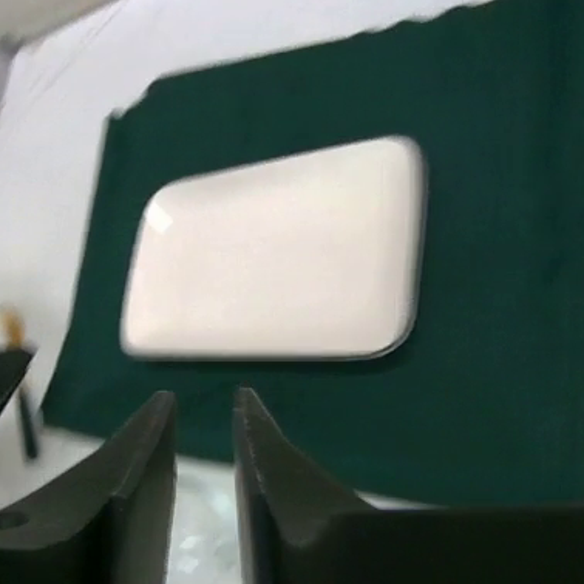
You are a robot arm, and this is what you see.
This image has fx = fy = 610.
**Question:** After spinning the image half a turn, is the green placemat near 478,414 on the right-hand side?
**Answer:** no

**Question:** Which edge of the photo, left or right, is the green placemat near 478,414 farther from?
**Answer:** left

